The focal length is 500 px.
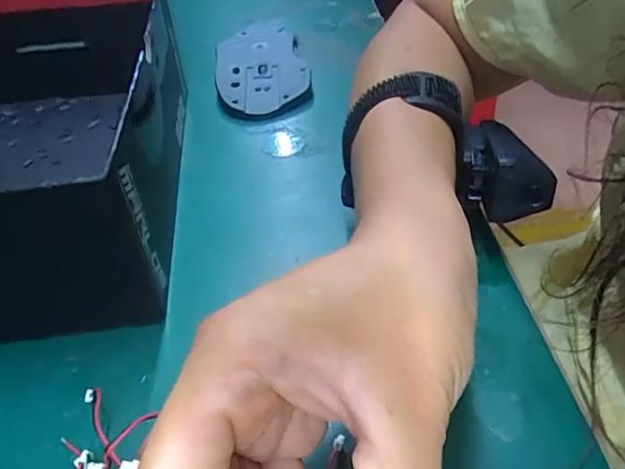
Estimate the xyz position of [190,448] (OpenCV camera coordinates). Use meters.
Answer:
(-0.027, 0.048, 0.110)

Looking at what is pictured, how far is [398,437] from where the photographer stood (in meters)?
0.115

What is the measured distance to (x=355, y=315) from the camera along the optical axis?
0.126 m

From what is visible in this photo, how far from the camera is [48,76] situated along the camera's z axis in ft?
1.272

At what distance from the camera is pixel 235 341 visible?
119 millimetres

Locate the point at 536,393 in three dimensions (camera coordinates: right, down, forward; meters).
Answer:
(0.093, 0.066, 0.205)

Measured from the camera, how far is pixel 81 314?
235 millimetres

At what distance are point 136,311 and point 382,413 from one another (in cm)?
15.9

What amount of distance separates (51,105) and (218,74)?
0.136m

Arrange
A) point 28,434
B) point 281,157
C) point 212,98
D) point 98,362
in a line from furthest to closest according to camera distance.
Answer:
point 212,98
point 281,157
point 98,362
point 28,434

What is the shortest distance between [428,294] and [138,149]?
0.285m

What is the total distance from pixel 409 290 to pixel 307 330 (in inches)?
1.15

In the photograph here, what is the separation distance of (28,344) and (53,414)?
0.043 m

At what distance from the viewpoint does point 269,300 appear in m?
0.127

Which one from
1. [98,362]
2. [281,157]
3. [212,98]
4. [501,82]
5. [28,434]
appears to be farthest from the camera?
[212,98]

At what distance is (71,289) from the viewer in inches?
9.01

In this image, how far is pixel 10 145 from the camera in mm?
354

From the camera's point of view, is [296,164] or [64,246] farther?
[296,164]

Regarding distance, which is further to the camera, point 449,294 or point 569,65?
point 569,65

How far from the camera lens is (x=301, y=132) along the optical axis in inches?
14.00

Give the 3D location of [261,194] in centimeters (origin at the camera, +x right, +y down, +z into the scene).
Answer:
(-3.2, -2.5, 31.4)

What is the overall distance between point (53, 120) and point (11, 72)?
5.1 centimetres

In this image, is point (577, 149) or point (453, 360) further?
point (577, 149)
